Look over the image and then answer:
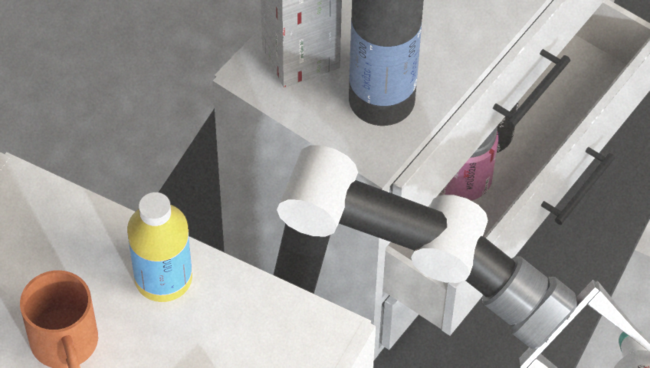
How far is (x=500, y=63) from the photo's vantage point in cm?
226.4

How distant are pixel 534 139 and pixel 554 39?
187 mm

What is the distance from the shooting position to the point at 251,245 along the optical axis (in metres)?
2.483

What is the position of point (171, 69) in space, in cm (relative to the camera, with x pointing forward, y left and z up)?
(382.8, 30.3, 22.6)

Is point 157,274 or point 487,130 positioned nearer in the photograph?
point 157,274

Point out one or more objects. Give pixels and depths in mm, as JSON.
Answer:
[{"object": "bottle", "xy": [159, 249], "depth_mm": 1888}]

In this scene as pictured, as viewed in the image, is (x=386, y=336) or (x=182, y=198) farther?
(x=182, y=198)

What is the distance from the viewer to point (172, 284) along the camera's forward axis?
76.59 inches

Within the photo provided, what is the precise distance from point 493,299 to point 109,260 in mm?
401

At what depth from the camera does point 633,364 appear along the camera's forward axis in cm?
208.5

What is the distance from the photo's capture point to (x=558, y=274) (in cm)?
258.0

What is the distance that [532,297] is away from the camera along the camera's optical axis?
2025 mm

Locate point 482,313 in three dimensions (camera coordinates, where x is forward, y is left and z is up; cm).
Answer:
(254.7, -20.6, -17.0)

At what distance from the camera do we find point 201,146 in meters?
2.684

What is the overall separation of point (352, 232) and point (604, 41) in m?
0.511

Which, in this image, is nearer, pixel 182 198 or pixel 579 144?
pixel 579 144

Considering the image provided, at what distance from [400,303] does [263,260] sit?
0.633 ft

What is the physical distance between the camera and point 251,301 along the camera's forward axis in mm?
1973
